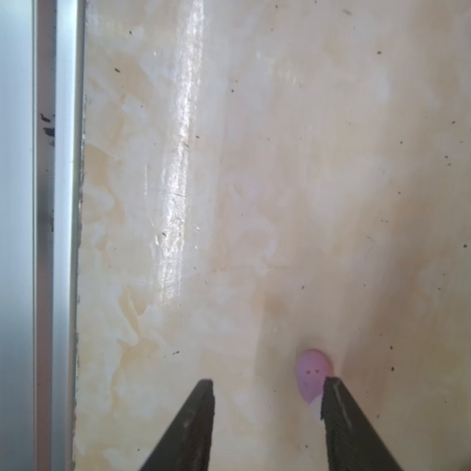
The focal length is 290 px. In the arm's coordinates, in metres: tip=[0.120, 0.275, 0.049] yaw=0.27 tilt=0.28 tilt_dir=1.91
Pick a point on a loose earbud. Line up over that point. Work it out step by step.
Loose earbud: pixel (312, 372)
Spot straight below the gripper: (269, 334)
Gap right in the picture ≈ 0.019 m
Gap up in the picture ≈ -0.015 m
Picture right, in the arm's axes = (cos(yaw), sin(yaw)) = (cos(0.27), sin(0.27)) = (0.964, 0.267)
Picture up, in the arm's axes = (-sin(yaw), cos(yaw)) = (-0.267, 0.964)
Move = gap right · picture right + gap up · picture up = 0.019 · (0.964, 0.267) + (-0.015) · (-0.267, 0.964) = (0.022, -0.009) m
Target = tip + move = (0.120, 0.275) + (0.022, -0.009) = (0.142, 0.266) m
Distance to move = √(0.022² + (-0.009)²) = 0.024 m
Lined up already (within 0.02 m)? 0.024 ≥ 0.02, so no
